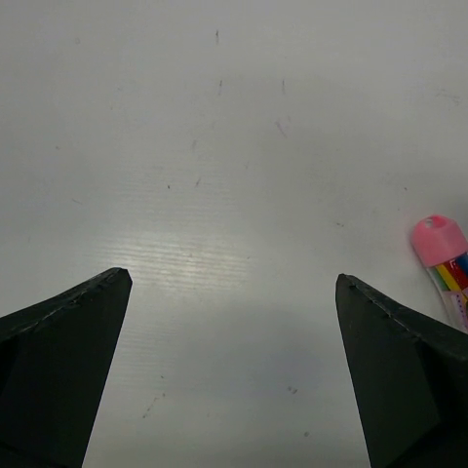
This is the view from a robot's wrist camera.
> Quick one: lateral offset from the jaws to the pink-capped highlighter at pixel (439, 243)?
right: 0.175 meters
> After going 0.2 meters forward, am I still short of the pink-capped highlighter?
no
